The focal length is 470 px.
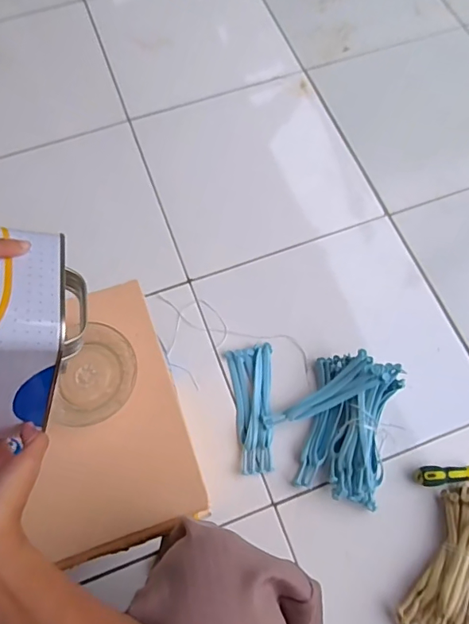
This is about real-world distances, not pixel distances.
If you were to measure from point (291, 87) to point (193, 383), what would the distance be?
0.65 metres

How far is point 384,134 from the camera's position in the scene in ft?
3.19

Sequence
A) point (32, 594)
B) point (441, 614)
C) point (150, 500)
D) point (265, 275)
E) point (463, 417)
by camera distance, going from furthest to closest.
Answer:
1. point (265, 275)
2. point (463, 417)
3. point (441, 614)
4. point (150, 500)
5. point (32, 594)

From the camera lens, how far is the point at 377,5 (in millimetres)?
1068

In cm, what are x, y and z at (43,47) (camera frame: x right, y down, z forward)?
(-41.3, -57.3, 101.1)

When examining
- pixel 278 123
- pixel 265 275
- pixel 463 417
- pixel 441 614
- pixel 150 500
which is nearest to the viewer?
pixel 150 500

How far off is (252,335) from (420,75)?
655 millimetres

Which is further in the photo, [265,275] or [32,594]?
[265,275]

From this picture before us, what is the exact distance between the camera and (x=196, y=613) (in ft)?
0.99

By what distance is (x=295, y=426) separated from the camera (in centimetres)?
72.7

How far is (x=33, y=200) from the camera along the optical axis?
36.49 inches

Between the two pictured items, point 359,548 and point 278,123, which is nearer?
point 359,548

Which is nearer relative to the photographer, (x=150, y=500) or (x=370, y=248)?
(x=150, y=500)

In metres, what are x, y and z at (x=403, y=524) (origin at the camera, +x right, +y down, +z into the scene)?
(0.242, 0.304, 0.670)

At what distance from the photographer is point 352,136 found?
0.99 meters

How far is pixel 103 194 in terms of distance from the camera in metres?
0.96

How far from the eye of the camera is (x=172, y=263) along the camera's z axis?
3.307ft

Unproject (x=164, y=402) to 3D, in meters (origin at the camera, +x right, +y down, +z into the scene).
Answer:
(-0.076, 0.099, 0.510)

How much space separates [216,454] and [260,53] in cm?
87.5

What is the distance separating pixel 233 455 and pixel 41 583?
17.67 inches

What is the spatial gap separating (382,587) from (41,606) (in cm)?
52.8

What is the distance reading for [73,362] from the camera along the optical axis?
52.2cm

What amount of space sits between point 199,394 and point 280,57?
30.18 inches
